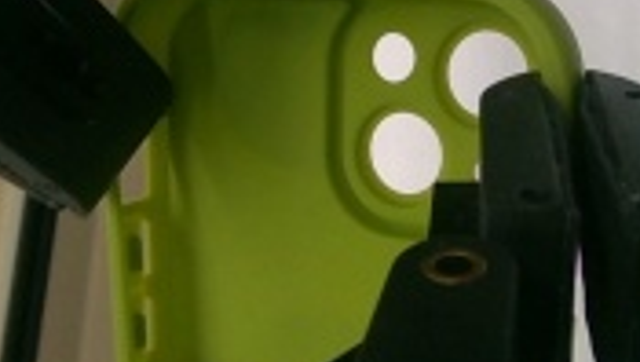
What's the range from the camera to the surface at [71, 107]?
Around 120 mm
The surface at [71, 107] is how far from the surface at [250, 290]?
Around 40 mm
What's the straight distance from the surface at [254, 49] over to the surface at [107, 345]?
Around 1444 mm
